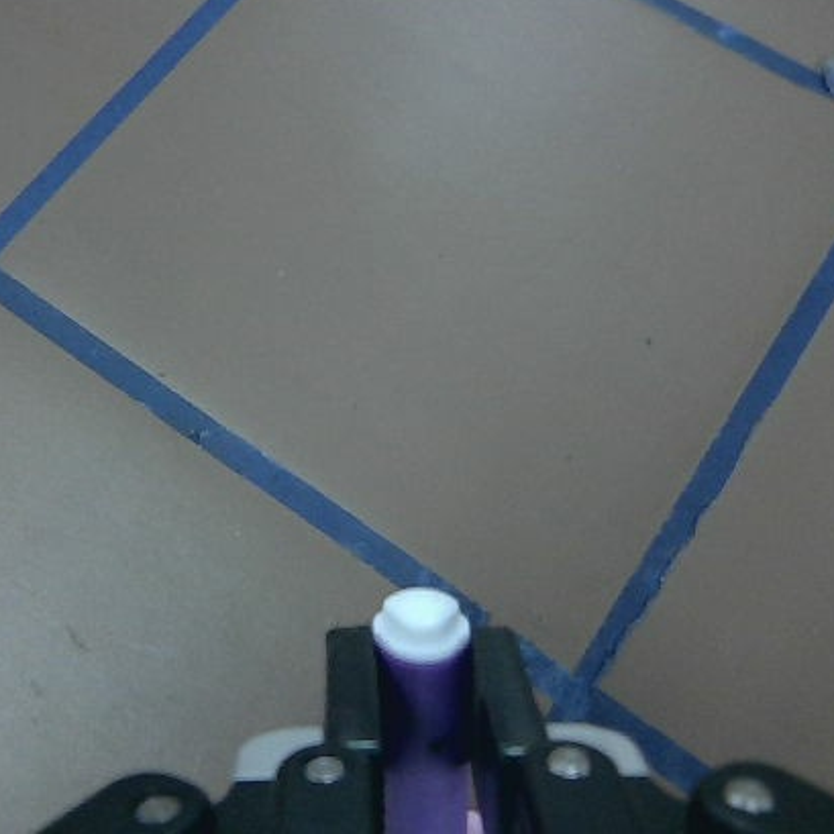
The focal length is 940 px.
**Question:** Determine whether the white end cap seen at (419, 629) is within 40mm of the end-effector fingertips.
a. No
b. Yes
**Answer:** b

